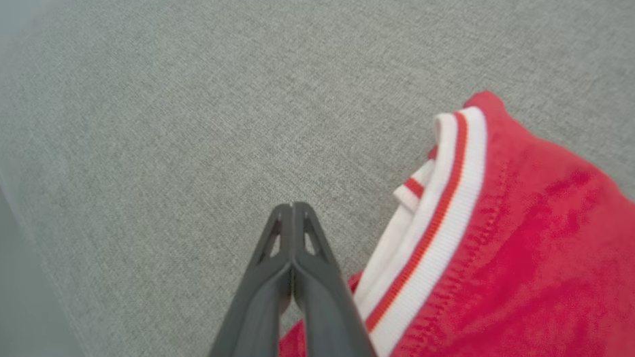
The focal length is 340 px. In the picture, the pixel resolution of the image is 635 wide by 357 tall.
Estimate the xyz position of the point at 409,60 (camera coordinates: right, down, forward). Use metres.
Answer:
(0.046, -0.060, 0.177)

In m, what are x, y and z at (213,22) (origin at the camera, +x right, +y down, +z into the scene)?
(-0.069, -0.104, 0.218)

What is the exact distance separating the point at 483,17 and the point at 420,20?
3.1cm

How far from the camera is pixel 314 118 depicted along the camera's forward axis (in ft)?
0.557

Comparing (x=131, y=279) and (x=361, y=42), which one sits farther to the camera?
(x=361, y=42)

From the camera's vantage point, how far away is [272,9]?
213mm

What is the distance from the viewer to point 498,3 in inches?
7.35

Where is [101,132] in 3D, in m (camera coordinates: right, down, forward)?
(-0.136, -0.029, 0.199)

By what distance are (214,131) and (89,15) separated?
0.192m

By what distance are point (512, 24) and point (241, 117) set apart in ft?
0.477

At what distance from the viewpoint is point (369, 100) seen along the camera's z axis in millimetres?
169

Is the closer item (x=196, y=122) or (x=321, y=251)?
(x=321, y=251)

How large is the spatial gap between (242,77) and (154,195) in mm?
83

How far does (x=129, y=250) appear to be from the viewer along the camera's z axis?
0.164 meters

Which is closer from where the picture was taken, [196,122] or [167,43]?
[196,122]

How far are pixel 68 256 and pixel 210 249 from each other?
0.323 feet

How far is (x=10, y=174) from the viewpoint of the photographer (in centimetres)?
21.8

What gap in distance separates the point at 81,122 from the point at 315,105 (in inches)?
6.27

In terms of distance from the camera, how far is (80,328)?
16.4 cm

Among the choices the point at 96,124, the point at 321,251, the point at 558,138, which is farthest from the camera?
the point at 96,124

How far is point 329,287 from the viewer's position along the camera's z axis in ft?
0.236

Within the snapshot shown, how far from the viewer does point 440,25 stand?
18.5 cm

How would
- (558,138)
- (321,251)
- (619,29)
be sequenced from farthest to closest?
(619,29) → (558,138) → (321,251)
